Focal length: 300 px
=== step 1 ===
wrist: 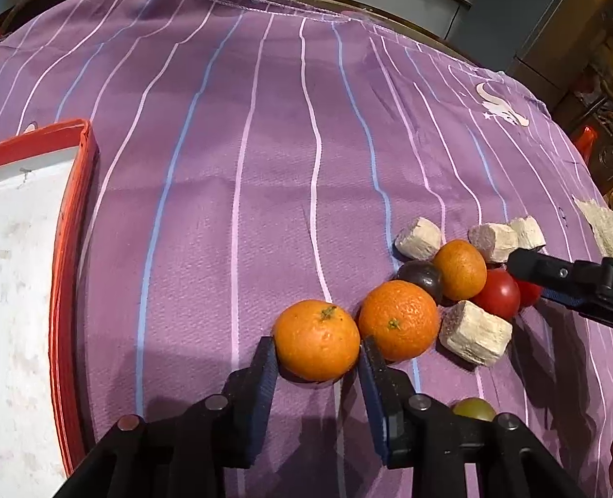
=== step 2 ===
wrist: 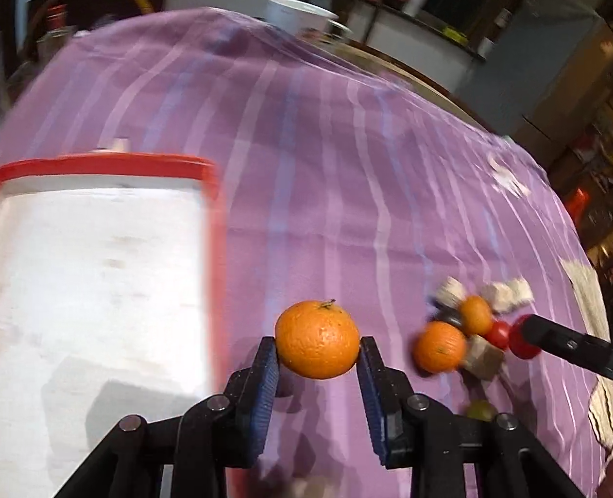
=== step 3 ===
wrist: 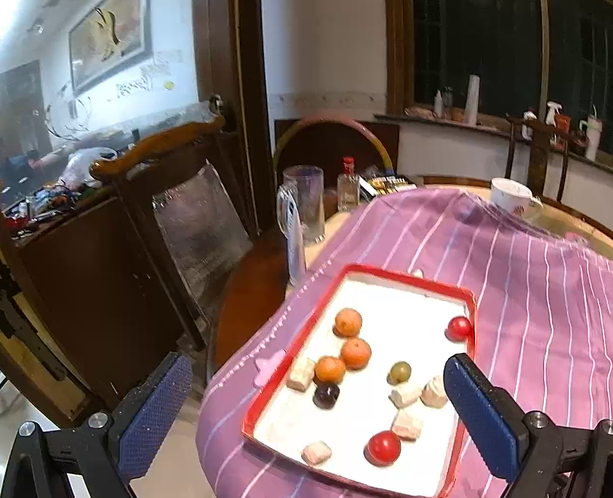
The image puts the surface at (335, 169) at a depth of 72.1 inches.
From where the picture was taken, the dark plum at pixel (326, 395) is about 11.0 inches away.
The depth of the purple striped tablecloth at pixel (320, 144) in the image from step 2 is 11.5 inches.
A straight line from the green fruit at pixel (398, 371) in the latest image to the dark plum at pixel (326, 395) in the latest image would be 3.3 inches long.
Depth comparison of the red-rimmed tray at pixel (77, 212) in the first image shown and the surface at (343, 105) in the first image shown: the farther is the surface at (343, 105) in the first image shown.
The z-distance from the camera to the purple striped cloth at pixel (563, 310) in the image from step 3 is 14.0 inches.
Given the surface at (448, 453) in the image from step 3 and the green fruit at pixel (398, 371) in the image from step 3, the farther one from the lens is the green fruit at pixel (398, 371) in the image from step 3.
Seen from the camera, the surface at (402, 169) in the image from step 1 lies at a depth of 8.0 inches.
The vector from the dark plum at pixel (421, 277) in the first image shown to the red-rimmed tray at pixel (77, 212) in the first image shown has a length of 6.9 inches.
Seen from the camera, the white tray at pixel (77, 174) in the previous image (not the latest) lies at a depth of 6.8 inches.
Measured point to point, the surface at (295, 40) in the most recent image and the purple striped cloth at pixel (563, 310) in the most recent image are 73.9 inches apart.
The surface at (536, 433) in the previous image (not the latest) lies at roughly 7.1 inches from the camera.
